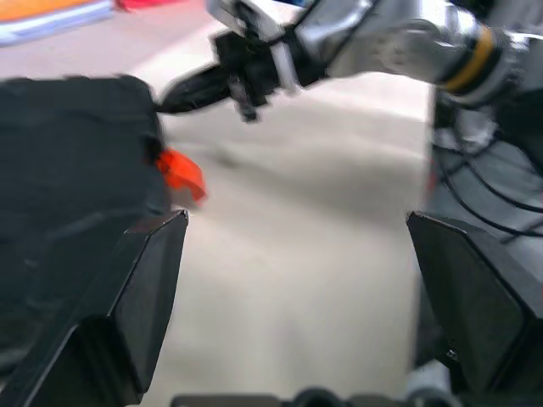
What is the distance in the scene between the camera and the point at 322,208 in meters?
0.28

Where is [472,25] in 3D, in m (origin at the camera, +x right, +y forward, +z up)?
(0.153, 0.252, 0.138)

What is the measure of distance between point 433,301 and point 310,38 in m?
0.23

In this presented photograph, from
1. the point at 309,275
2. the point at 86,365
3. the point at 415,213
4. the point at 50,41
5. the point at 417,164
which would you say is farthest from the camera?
the point at 50,41

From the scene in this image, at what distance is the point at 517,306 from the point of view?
0.199 ft

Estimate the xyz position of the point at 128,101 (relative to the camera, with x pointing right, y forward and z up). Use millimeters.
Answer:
(-116, 269, 84)

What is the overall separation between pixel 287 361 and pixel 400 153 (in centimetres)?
25.2

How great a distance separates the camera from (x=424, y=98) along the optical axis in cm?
45.2

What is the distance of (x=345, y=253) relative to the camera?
0.834 ft

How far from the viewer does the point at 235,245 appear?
249 mm

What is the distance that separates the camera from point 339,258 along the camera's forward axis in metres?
0.25

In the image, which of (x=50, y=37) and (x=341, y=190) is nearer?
(x=341, y=190)

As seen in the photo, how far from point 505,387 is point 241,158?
0.899 ft

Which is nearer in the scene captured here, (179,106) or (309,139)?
(179,106)

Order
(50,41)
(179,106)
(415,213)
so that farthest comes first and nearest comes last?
(50,41) > (179,106) > (415,213)

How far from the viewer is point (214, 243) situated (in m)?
0.25

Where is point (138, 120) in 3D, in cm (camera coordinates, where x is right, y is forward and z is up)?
(-10.2, 25.3, 6.4)

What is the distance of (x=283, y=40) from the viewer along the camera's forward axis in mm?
250

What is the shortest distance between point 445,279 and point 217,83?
0.802ft

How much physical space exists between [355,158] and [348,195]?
0.06m

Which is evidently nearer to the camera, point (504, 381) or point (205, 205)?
point (504, 381)

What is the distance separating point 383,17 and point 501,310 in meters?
0.24

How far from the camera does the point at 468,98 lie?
283mm
